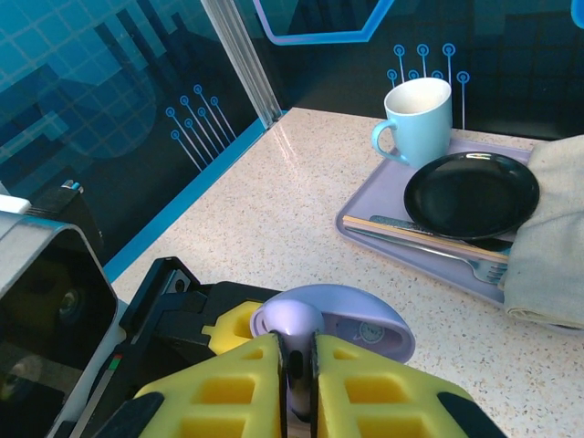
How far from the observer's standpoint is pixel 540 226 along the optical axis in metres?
0.36

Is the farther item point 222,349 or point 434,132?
point 434,132

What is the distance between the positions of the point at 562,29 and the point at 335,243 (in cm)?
35.0

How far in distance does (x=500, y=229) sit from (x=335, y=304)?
14.23 inches

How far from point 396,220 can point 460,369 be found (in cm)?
19.5

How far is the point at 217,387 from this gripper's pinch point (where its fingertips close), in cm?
2.8

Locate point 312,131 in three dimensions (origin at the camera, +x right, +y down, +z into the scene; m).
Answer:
(0.037, -0.175, 0.687)

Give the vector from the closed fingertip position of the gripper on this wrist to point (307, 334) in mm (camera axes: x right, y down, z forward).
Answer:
(2, -6, -3)

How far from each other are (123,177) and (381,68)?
48.2cm

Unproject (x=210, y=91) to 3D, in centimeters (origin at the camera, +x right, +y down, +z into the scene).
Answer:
(-16.7, -26.4, 71.8)

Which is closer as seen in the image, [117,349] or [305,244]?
[117,349]

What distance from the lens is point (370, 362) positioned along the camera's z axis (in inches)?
2.91

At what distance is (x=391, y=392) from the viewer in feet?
0.23

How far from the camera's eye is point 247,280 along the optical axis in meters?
0.50

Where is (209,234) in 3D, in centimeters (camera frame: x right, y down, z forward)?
(-14.0, 1.9, 59.7)

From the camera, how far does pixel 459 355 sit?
34.2 cm

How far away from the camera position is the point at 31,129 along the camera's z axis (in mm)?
525

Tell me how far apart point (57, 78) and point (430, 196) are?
0.57m

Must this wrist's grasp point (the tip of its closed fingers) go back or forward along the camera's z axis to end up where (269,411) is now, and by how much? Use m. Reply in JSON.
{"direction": "back", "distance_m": 0.035}

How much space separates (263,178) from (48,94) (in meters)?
0.35

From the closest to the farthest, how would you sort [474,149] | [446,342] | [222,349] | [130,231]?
[222,349], [446,342], [474,149], [130,231]

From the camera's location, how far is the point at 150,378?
4.71 inches

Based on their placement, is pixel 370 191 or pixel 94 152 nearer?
pixel 370 191

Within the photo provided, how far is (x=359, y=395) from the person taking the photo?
0.233 feet

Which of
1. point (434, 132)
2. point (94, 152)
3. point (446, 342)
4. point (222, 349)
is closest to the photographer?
point (222, 349)

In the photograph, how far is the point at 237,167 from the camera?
27.60 inches

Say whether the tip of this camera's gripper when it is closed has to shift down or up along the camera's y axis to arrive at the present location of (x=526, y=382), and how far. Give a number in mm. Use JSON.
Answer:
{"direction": "down", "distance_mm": 105}
